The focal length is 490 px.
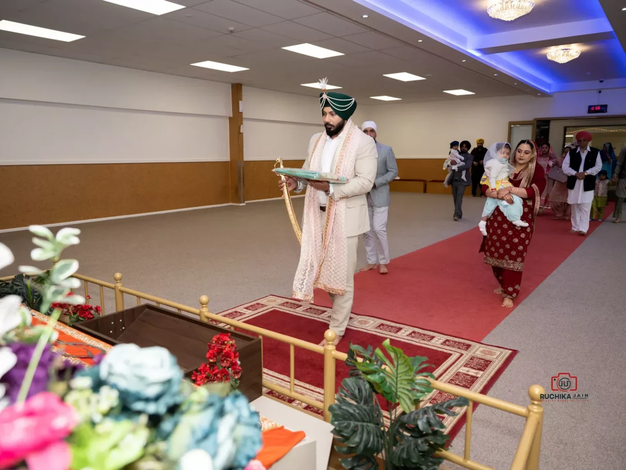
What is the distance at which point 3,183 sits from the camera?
7.69 m

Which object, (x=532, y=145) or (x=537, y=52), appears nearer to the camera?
(x=532, y=145)

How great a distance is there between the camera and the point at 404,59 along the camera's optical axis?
861cm

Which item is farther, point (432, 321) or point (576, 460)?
point (432, 321)

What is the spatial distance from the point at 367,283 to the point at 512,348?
1763 millimetres

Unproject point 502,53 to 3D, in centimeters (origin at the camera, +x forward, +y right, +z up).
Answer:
(981, 378, 362)

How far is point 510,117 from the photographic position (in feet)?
46.6

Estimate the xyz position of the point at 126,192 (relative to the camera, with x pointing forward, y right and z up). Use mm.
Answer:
(9602, -3731, 848)

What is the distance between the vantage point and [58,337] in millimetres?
1834

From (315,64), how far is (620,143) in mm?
9348

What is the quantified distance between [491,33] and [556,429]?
777 centimetres

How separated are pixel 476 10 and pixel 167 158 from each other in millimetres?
6572

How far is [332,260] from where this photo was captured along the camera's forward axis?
3167 millimetres

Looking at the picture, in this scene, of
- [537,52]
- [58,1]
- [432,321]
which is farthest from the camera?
[537,52]

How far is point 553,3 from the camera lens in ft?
22.0

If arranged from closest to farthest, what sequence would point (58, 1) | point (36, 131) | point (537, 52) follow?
point (58, 1) → point (36, 131) → point (537, 52)

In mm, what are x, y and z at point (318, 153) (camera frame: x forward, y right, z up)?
(3270, 39, 548)

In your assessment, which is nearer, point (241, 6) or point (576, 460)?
point (576, 460)

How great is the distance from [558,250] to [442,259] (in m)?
1.75

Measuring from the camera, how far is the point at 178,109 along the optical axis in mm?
10190

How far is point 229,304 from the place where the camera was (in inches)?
164

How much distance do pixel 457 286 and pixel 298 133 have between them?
9.93 metres

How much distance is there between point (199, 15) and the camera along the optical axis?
5877 mm
